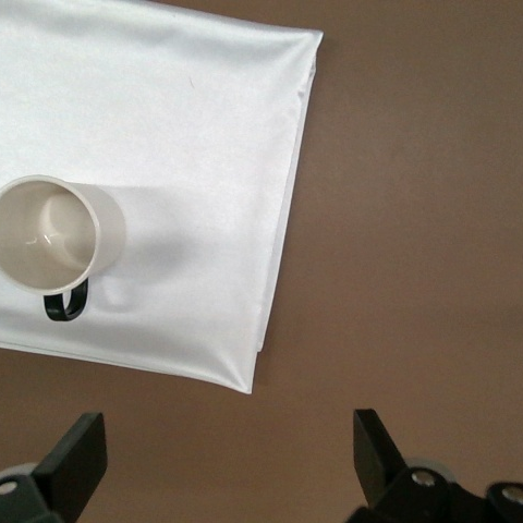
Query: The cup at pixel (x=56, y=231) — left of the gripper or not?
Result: yes
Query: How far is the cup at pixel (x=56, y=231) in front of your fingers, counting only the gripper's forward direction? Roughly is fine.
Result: Roughly 26cm ahead of the tips.
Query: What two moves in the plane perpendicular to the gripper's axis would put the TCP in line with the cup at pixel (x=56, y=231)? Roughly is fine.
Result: Shift 19cm left and 6cm up.
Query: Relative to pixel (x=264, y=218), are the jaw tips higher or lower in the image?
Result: The jaw tips are lower in the image.
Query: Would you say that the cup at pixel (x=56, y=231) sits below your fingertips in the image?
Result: No.
